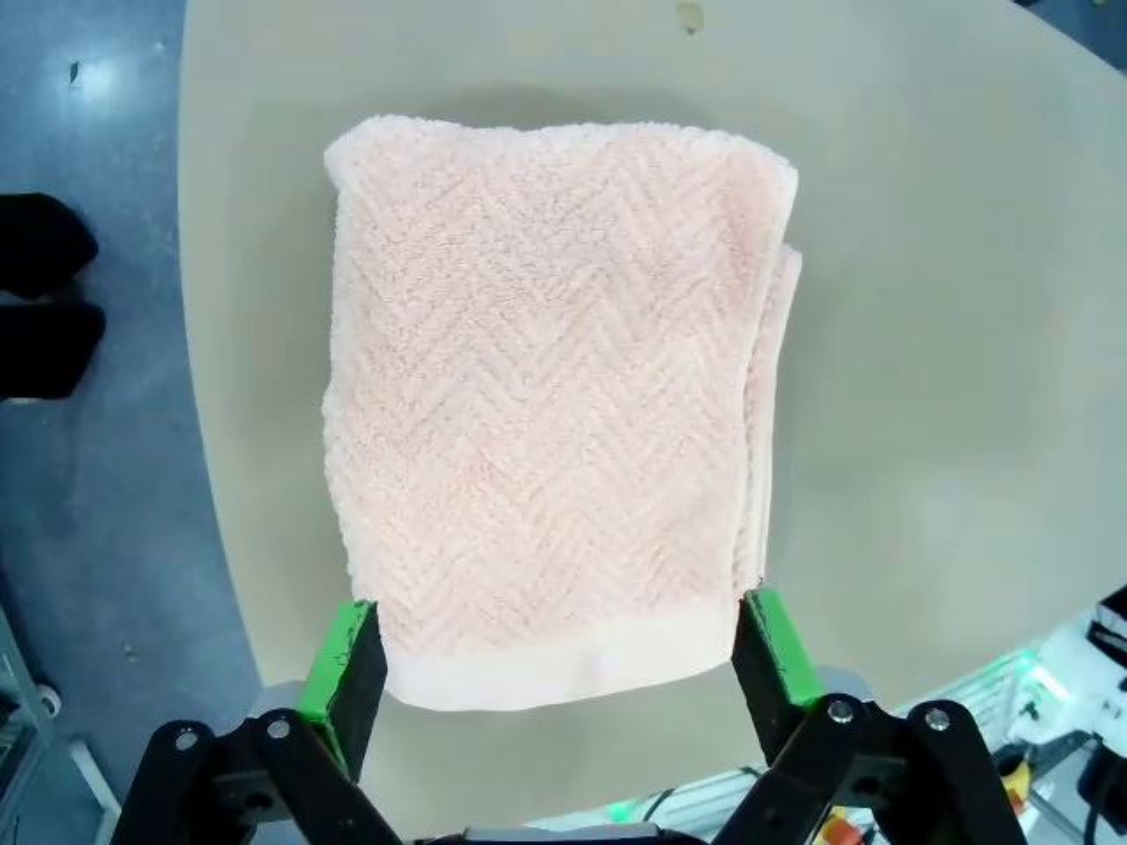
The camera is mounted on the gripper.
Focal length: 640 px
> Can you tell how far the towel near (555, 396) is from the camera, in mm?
249mm
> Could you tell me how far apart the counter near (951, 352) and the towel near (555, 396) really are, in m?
0.306m
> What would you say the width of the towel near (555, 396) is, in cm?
19.0cm
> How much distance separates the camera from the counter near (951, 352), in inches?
15.1in
